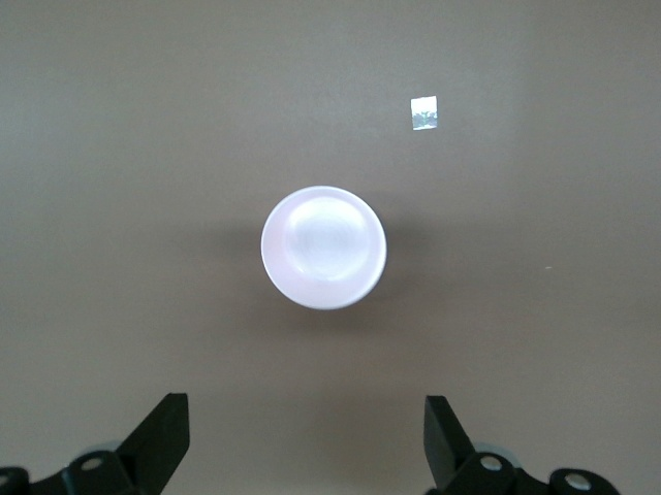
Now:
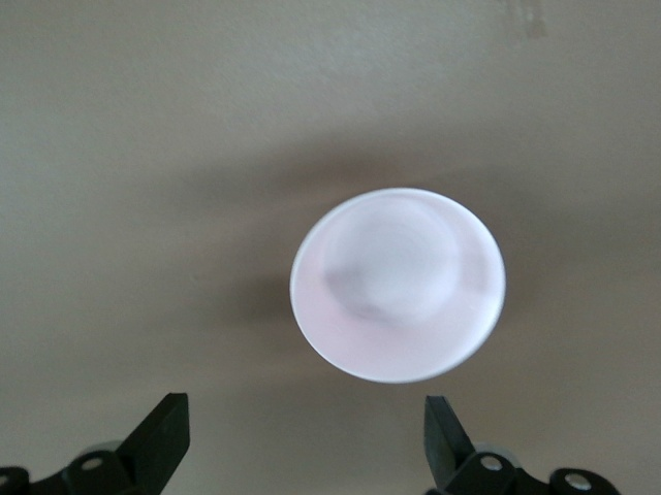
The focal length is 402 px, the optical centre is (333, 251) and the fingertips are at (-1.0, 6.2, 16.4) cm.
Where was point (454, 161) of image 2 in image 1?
[376, 185]
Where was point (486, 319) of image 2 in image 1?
[376, 273]
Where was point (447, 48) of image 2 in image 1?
[381, 121]
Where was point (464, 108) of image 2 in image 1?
[386, 156]
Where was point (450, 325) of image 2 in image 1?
[356, 280]
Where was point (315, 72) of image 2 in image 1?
[305, 117]
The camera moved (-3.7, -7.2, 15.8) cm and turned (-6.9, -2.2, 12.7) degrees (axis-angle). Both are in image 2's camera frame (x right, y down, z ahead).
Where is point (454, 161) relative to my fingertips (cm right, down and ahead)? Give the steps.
Same point in image 1: (376, 185)
Lens distortion: small
With the camera's turn undone = (376, 185) rotated by (6.9, 2.2, -12.7) degrees = (371, 124)
Disparity in x = 371 - 454 = -83 px
Pixels from centre = 371 - 333 = 38 px
Depth = (focal length · move right - pixels from centre · move ahead) / disparity = (402 · (-3.7) - 38 · 15.8) / (-83) = (-1487.4 - 600.4) / (-83) = -2087.8 / (-83) = 25.2 cm
Right of the camera = (x - centre x) · depth / focal length = (454 - 333) · 25.2 / 402 = 7.6 cm
Down from the camera = (y - centre y) · depth / focal length = (161 - 251) · 25.2 / 402 = -5.6 cm
From the fingertips = (right, down, depth) - fingertips = (7.6, -5.6, 25.2) - (-1.0, 6.2, 16.4) = (8.6, -11.8, 8.8) cm
Between the fingers? no
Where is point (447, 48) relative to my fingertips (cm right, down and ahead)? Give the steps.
Same point in image 1: (381, 121)
Lens distortion: small
With the camera's turn undone = (381, 121) rotated by (6.9, 2.2, -12.7) degrees = (362, 55)
Disparity in x = 362 - 447 = -85 px
Pixels from centre = 362 - 333 = 29 px
Depth = (focal length · move right - pixels from centre · move ahead) / disparity = (402 · (-3.7) - 29 · 15.8) / (-85) = (-1487.4 - 458.2) / (-85) = -1945.6 / (-85) = 22.9 cm
Right of the camera ≈ 6.6 cm
Down from the camera ≈ -11.7 cm
From the fingertips = (right, down, depth) - fingertips = (6.6, -11.7, 22.9) - (-1.0, 6.2, 16.4) = (7.6, -17.9, 6.5) cm
Between the fingers? no
